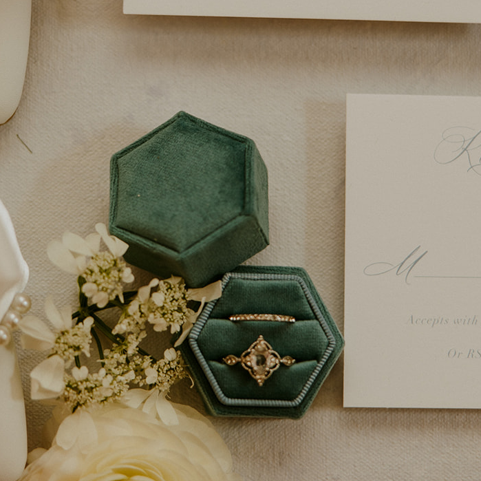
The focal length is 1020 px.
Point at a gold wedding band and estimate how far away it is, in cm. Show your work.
Position in the image: (263, 318)
Edge pixels: (230, 318), (294, 318)
Apparent span = 294 − 230 = 64 px
True span ≈ 1.9 cm
Depth = focal length × true span ÷ apparent span = 1020 × 1.9 ÷ 64 = 30.3 cm
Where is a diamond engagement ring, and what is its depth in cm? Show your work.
Position in the image: (259, 359)
Edge pixels: (221, 359), (294, 359)
Apparent span = 294 − 221 = 73 px
True span ≈ 2.1 cm
Depth = focal length × true span ÷ apparent span = 1020 × 2.1 ÷ 73 = 29.3 cm
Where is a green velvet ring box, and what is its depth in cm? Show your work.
Position in the image: (188, 201)
Edge pixels: (149, 133), (230, 267)
Apparent span = √((230 − 149)² + (267 − 133)²) = 157 px
True span ≈ 4.6 cm
Depth = focal length × true span ÷ apparent span = 1020 × 4.6 ÷ 157 = 29.9 cm
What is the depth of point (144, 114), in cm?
32.7
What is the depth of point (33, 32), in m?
0.330
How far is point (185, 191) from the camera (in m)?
0.295
